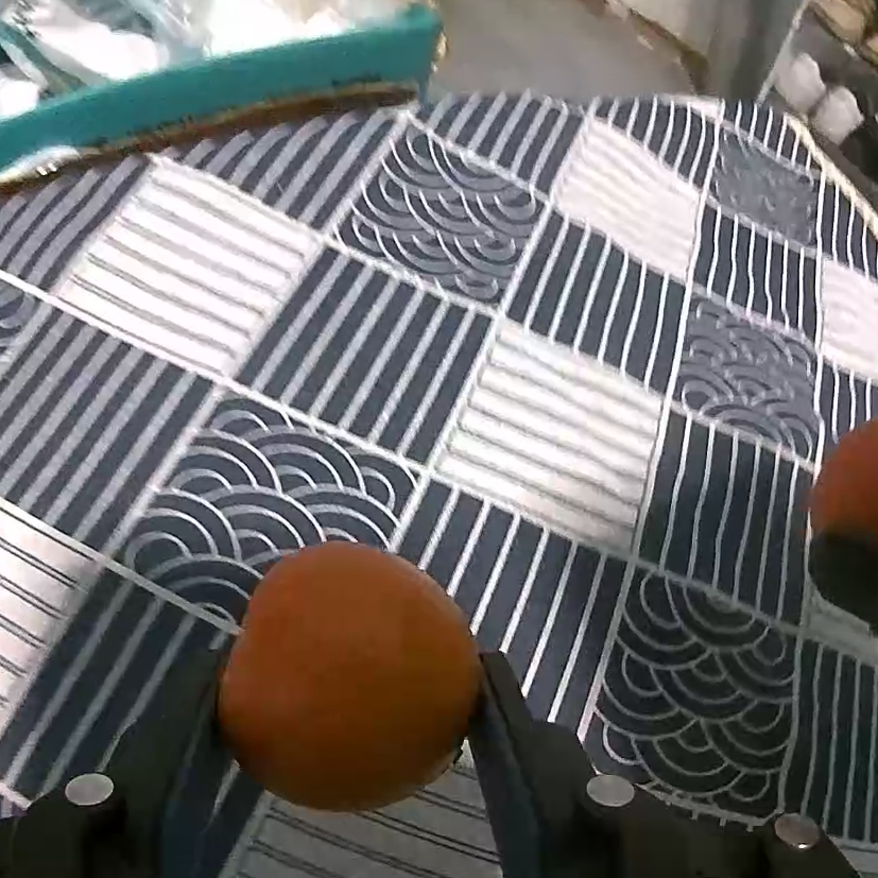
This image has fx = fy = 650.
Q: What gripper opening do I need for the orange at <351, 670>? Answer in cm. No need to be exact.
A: Around 4 cm
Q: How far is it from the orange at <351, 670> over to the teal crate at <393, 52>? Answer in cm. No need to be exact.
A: Around 45 cm
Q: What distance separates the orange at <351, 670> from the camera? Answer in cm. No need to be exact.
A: Around 9 cm
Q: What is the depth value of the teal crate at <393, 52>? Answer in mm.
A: Around 381 mm
